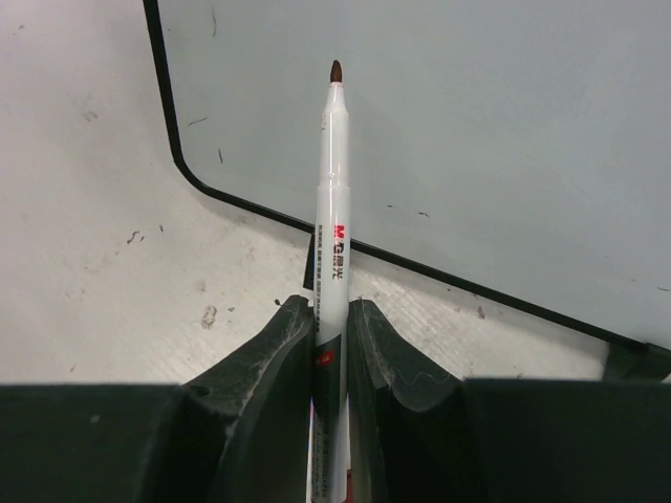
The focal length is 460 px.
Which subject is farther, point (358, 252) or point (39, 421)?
point (358, 252)

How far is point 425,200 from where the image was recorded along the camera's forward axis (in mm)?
177

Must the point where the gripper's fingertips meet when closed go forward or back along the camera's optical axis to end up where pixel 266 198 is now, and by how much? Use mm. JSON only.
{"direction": "forward", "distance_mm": 61}

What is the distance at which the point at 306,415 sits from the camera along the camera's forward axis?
11.5 centimetres

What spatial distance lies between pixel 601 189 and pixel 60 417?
16.1 cm

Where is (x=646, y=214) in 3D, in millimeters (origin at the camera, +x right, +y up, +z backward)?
(103, 12, -148)

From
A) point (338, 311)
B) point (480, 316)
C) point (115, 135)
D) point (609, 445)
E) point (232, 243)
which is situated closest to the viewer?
point (609, 445)

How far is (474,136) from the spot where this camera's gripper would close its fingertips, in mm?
75

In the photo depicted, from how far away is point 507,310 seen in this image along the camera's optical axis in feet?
0.711

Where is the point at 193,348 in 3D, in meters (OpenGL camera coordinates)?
(-0.070, -0.048, -0.225)

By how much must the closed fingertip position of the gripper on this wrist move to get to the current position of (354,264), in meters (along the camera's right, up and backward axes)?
(0.011, 0.011, -0.080)

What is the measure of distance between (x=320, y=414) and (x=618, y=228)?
0.388 feet

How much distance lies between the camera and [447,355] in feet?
0.702

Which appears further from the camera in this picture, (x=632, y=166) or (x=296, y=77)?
(x=296, y=77)

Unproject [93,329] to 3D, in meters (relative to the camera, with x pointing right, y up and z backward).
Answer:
(-0.123, -0.040, -0.232)

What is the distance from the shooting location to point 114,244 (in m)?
0.243

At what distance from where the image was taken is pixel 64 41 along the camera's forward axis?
282 millimetres

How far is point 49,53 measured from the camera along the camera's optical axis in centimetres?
28.1

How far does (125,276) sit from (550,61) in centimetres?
21.4

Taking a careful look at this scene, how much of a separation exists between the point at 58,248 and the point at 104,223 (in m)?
0.028

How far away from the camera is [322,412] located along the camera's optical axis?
0.126m

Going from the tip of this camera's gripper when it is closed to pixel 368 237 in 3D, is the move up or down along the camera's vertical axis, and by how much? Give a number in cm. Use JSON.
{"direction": "up", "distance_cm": 2.4}

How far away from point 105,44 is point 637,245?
0.993ft

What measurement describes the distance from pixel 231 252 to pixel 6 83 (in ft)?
0.607

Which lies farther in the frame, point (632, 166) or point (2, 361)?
point (2, 361)

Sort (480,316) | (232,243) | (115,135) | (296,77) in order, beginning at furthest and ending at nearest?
1. (115,135)
2. (232,243)
3. (480,316)
4. (296,77)

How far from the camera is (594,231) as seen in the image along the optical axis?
15.9 cm
